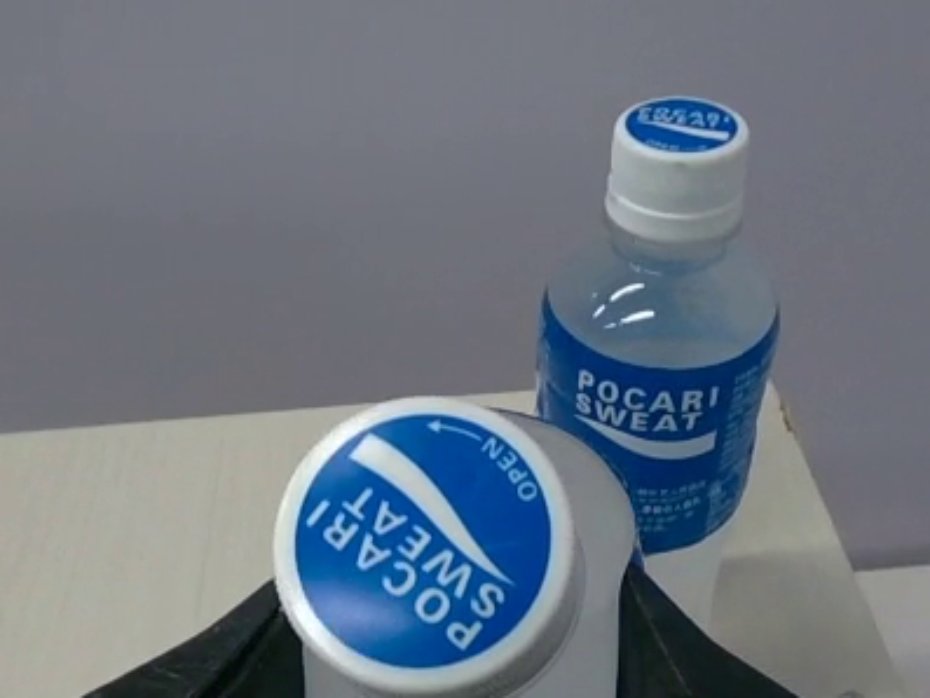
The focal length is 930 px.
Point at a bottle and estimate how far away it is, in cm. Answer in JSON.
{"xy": [659, 322], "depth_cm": 22.2}
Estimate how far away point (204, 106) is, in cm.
45.6
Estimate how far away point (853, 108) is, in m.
0.490
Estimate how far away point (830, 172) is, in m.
0.516
